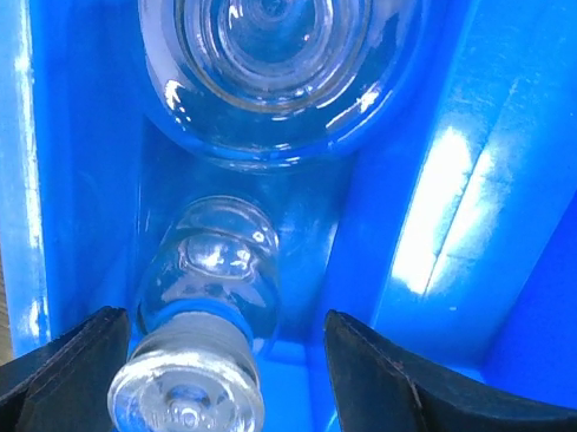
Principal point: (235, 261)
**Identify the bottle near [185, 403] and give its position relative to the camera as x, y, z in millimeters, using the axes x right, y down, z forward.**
[-12, 34, 110]

